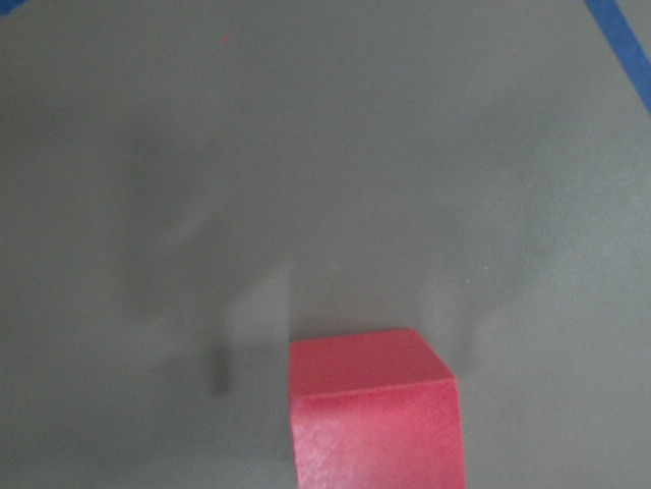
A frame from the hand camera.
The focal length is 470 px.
### I want to know how far pixel (553, 76) is from the camera.
[A] 339 millimetres
[B] 179 millimetres
[C] 50 millimetres
[D] 95 millimetres
[B]

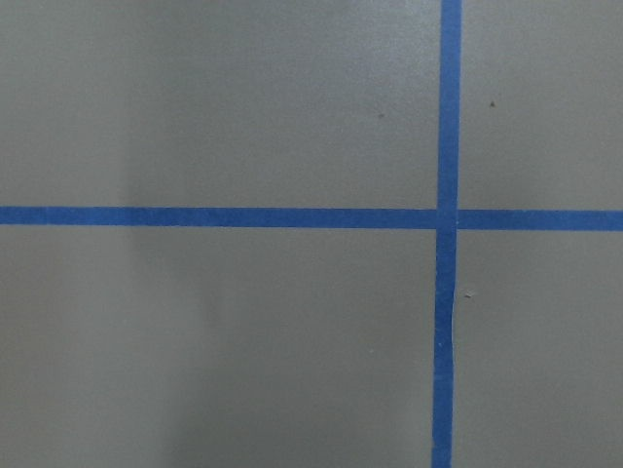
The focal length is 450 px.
### I want to know how far pixel (241, 174) is from the camera.
[A] 239 millimetres
[B] 113 millimetres
[A]

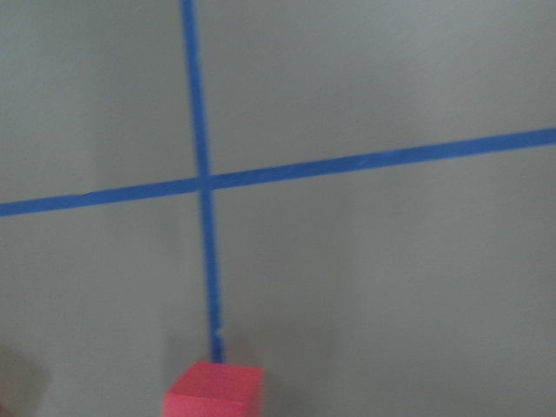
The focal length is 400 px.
### I want to know how far pixel (73, 133) is from the camera.
[A] 199 millimetres
[B] 770 millimetres
[C] 313 millimetres
[D] 491 millimetres
[C]

